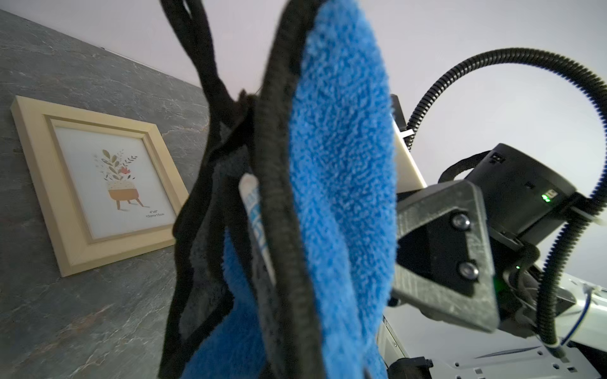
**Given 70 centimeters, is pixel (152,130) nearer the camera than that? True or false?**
True

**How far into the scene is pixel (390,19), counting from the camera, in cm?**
57.6 centimeters

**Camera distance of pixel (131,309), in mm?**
226 millimeters

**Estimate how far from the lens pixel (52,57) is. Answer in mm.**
326 millimeters

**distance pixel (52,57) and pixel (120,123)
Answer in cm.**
13.5 centimeters

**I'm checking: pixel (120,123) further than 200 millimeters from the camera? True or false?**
True

